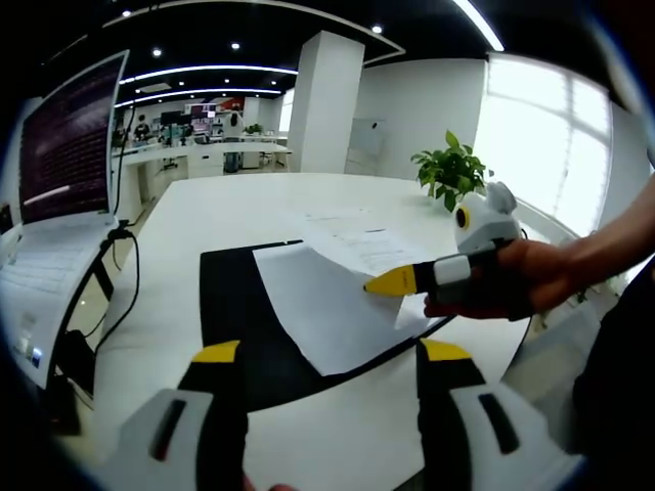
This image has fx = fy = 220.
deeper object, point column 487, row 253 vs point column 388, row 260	point column 388, row 260
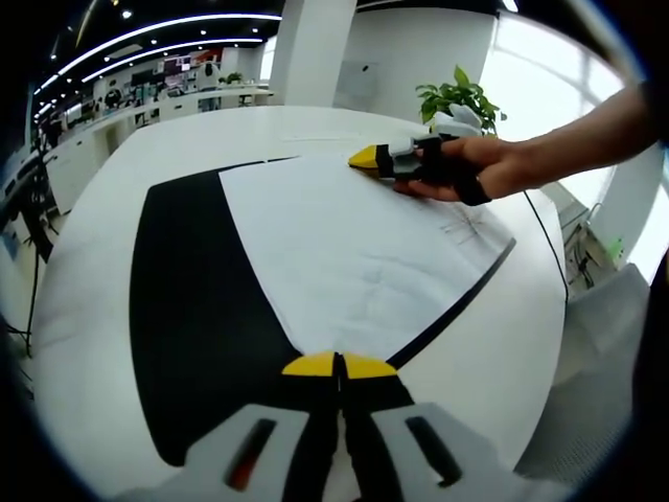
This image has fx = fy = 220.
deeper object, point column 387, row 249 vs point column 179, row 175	point column 179, row 175
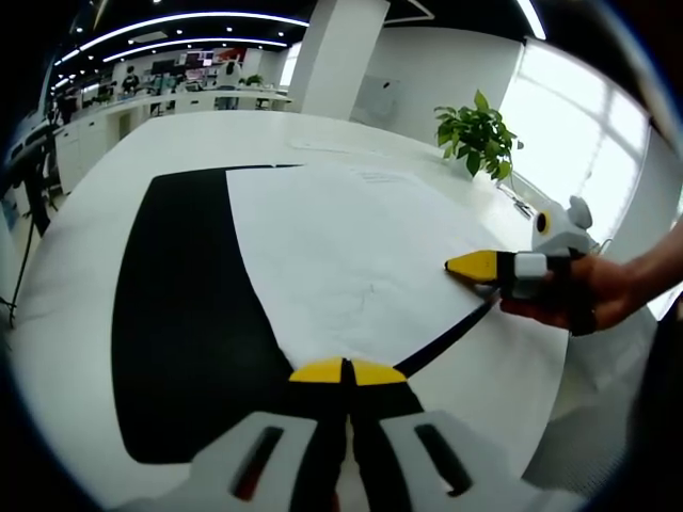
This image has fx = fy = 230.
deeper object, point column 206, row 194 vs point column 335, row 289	point column 206, row 194
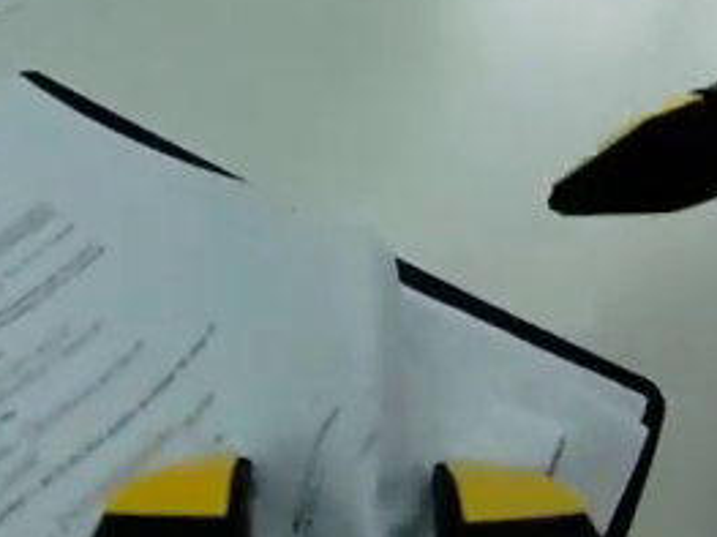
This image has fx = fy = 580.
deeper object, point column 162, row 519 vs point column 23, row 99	point column 23, row 99
